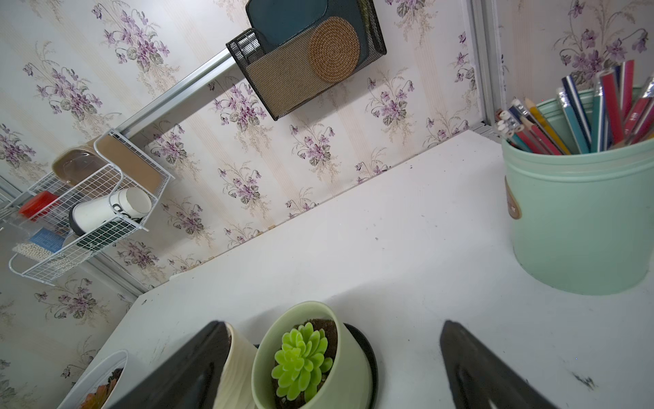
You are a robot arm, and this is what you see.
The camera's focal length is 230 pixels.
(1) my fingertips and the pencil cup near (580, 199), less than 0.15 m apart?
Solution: No.
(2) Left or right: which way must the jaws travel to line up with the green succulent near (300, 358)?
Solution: Left.
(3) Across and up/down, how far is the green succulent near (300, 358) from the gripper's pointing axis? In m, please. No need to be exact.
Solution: 0.03 m left, 0.13 m down.
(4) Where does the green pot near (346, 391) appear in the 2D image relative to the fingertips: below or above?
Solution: Below.
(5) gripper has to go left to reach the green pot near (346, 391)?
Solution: No.
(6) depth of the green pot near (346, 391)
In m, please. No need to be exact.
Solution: 0.21 m.
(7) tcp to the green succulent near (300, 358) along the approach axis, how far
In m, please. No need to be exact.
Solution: 0.07 m.
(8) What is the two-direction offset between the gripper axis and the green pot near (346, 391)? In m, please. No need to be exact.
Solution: 0.01 m right, 0.15 m down.
